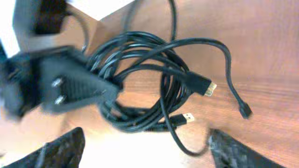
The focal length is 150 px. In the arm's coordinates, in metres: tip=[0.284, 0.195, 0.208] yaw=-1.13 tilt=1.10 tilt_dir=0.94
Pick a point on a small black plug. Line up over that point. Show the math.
Small black plug: pixel (245, 111)
Going straight down, the gripper lands at: (242, 151)
Offset right in the picture ≈ 0.020 m
Offset up in the picture ≈ 0.060 m
Picture right, in the arm's axes = (cos(yaw), sin(yaw)) = (cos(-1.13), sin(-1.13)) = (0.427, -0.904)
Picture up, in the arm's axes = (-sin(yaw), cos(yaw)) = (0.904, 0.427)
Move = offset right × picture right + offset up × picture up = 0.020 × (0.427, -0.904) + 0.060 × (0.904, 0.427) = (0.063, 0.008) m
New position = tip + move = (0.284, 0.195) + (0.063, 0.008) = (0.347, 0.203) m
Length of the move = √(0.063² + 0.008²) = 0.064 m
Lined up to begin with (within 0.02 m)? 0.064 ≥ 0.02, so no
